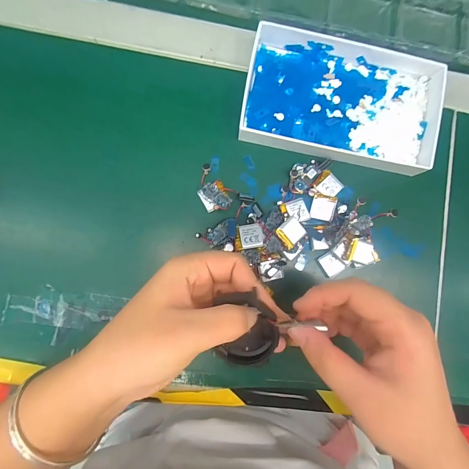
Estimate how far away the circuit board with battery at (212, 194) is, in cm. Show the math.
Edges: (199, 197), (229, 189)
Actual span ~ 2.8 cm
Span in the image = sqrt((229 - 199)**2 + (197 - 189)**2) = 31 px
Focal length ~ 290 px
Depth = focal length * actual span / span in the image = 290 * 2.8 / 31 = 26.2 cm
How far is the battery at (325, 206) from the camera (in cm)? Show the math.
Edges: (326, 196), (320, 220)
Actual span ~ 2.3 cm
Span in the image = sqrt((326 - 320)**2 + (220 - 196)**2) = 25 px
Depth = focal length * actual span / span in the image = 290 * 2.3 / 25 = 26.7 cm
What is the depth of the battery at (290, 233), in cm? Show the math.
Edges: (281, 242), (300, 223)
Actual span ~ 2.3 cm
Span in the image = sqrt((300 - 281)**2 + (242 - 223)**2) = 27 px
Depth = focal length * actual span / span in the image = 290 * 2.3 / 27 = 24.7 cm
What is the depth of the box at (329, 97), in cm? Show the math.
Edges: (246, 79), (441, 120)
Actual span ~ 18.3 cm
Span in the image = sqrt((441 - 246)**2 + (120 - 79)**2) = 199 px
Depth = focal length * actual span / span in the image = 290 * 18.3 / 199 = 26.7 cm
